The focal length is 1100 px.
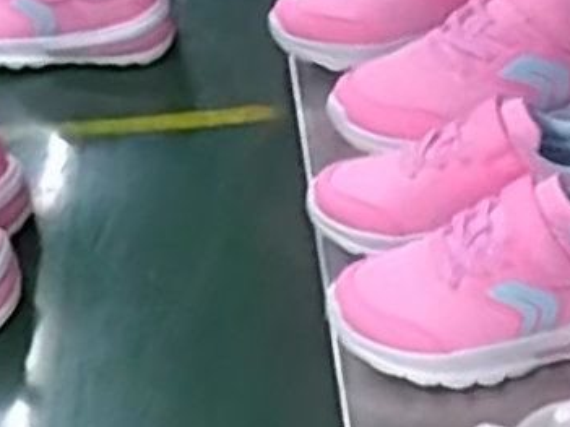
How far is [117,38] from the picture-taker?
924 millimetres

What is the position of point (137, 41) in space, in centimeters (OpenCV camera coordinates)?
(-12.2, -14.3, 92.4)

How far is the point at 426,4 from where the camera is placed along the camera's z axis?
82.8 centimetres

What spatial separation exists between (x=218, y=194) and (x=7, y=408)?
0.728 feet

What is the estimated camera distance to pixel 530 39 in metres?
0.74

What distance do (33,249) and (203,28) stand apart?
280 millimetres

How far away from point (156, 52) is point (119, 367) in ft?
1.08

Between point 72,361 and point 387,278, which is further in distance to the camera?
point 72,361

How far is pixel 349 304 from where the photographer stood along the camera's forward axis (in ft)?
2.04

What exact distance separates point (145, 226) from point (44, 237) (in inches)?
2.77

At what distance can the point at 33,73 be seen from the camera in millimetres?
944

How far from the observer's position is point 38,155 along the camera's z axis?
860 mm

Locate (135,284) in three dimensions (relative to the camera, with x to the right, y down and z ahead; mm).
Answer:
(-99, 47, 754)

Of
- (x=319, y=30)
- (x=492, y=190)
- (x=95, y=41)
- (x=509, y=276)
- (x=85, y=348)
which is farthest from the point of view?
(x=95, y=41)

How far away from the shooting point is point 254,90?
0.91 meters

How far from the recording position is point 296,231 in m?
0.77

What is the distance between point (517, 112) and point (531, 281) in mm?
117

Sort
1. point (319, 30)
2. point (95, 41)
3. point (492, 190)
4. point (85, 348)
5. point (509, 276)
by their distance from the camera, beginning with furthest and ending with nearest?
1. point (95, 41)
2. point (319, 30)
3. point (85, 348)
4. point (492, 190)
5. point (509, 276)

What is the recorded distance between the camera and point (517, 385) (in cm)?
62.0

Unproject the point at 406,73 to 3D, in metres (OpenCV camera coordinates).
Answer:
(0.085, -0.097, 0.758)

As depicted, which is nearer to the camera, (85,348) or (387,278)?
(387,278)

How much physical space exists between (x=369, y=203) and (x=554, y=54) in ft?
0.60

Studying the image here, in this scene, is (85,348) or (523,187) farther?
(85,348)
